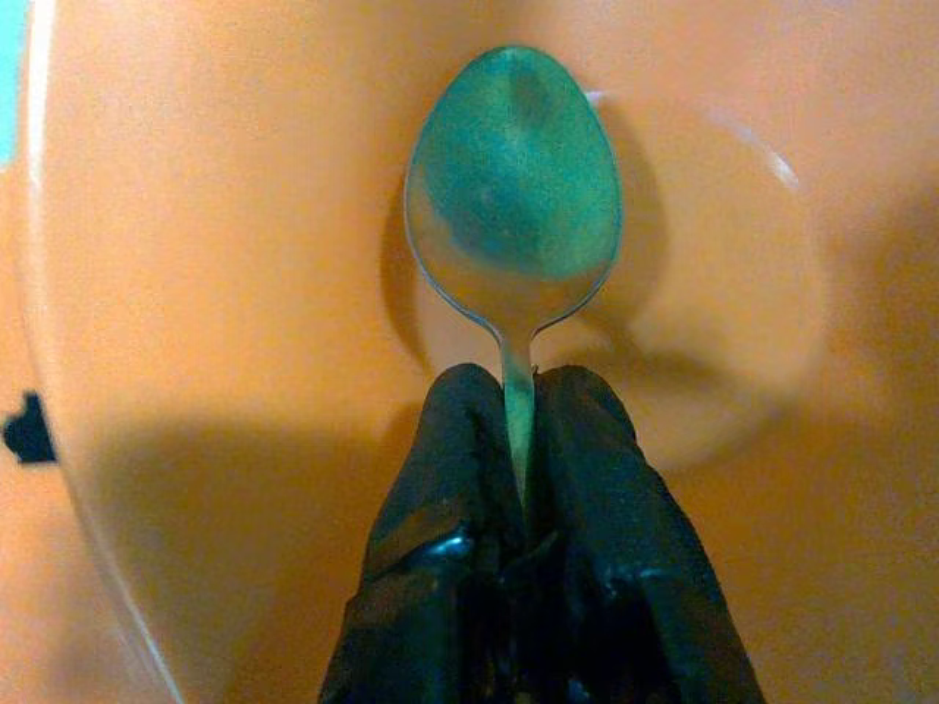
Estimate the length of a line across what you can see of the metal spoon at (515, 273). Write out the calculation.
Physical size ≈ 4.0 cm
Edge pixels: (448, 303), (622, 227)
Apparent size = √((622 - 448)² + (303 - 227)²) = 190 px
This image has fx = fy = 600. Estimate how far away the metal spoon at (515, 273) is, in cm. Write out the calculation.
Depth = focal length × physical size / apparent size = 600 × 4.0 / 190 = 12.6 cm
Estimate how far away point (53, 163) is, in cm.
8.8
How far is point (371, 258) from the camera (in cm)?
12.2
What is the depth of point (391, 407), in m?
0.119
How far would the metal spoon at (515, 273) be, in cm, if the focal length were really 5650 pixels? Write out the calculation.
Depth = focal length × physical size / apparent size = 5650 × 4.0 / 190 = 118.9 cm
